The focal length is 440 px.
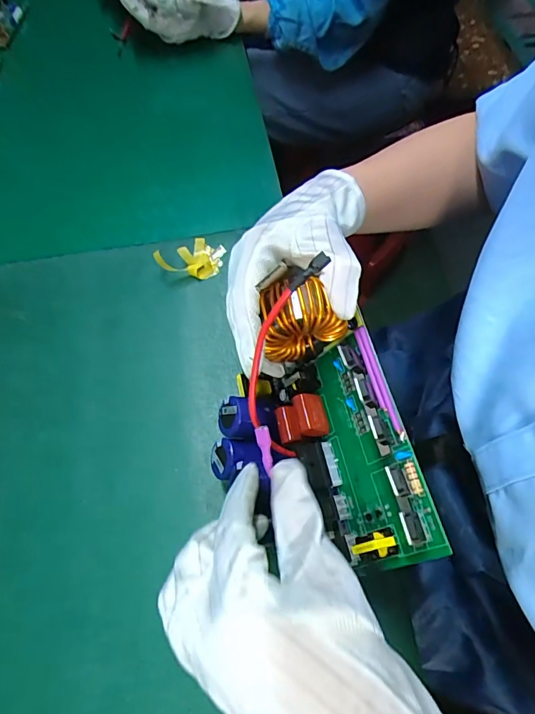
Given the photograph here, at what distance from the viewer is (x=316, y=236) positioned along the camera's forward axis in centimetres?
29.0

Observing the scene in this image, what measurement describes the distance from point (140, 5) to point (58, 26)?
0.184m

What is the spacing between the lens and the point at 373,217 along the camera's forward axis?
364 mm

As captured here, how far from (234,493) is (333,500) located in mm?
75

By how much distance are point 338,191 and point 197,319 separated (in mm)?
178

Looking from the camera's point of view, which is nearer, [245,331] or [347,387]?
[245,331]

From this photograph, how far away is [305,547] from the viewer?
208 millimetres

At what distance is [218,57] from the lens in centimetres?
63.9

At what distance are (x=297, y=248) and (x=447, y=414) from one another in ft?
0.686

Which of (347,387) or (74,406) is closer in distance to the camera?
(347,387)

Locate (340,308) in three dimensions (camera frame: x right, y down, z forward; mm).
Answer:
(45, -30, 273)

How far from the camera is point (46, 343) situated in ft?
1.382

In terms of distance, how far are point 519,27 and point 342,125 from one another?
66.40 inches

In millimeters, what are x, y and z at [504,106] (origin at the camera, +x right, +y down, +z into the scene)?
(180, -190, 336)

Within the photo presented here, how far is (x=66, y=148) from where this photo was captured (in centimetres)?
72.0

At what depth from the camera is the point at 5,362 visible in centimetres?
41.1

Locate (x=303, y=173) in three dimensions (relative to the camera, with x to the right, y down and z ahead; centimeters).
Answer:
(7.3, -36.8, 88.4)

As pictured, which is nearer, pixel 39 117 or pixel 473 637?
pixel 473 637

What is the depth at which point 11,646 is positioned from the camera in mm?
311

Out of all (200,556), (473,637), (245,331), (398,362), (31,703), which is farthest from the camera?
(398,362)

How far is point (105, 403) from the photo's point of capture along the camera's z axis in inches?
15.41

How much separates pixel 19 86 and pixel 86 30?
13.6 cm

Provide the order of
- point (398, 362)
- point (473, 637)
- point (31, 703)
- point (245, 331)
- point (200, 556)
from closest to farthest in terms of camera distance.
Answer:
point (200, 556)
point (245, 331)
point (31, 703)
point (473, 637)
point (398, 362)
